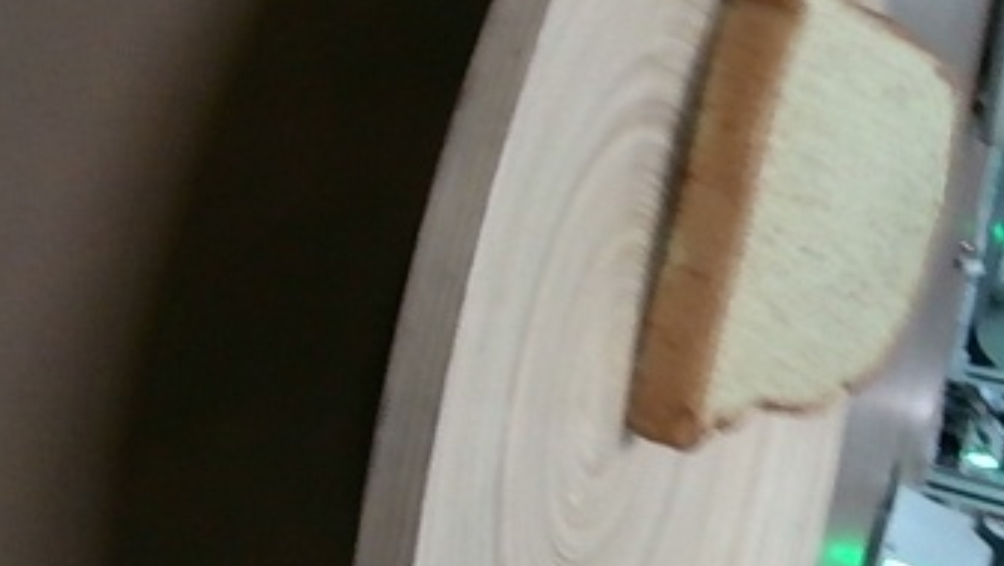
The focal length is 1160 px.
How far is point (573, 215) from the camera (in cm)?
22.1
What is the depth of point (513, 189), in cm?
19.4
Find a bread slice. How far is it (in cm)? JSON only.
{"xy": [811, 195], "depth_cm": 28.7}
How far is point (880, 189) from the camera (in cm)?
31.6
